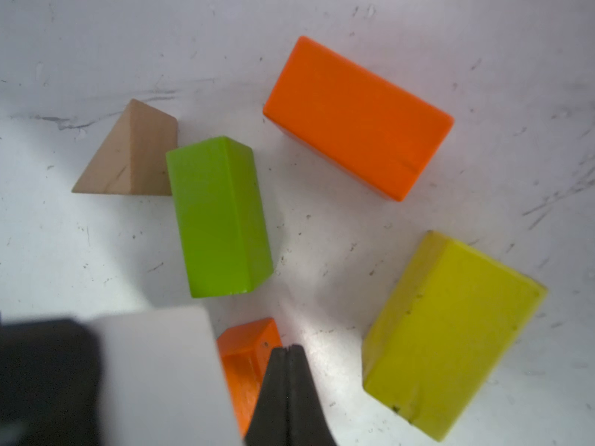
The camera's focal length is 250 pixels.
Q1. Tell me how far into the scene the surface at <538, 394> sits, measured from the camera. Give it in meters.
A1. Around 0.108 m.

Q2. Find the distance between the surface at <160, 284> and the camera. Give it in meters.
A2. Around 0.147 m.

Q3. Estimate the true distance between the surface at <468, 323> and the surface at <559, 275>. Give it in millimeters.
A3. Around 49 mm.

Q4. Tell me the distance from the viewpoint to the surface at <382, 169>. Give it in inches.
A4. Around 3.5 in.

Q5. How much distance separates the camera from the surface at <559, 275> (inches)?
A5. Around 4.1 in.

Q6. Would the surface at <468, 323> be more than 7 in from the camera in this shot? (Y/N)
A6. N.

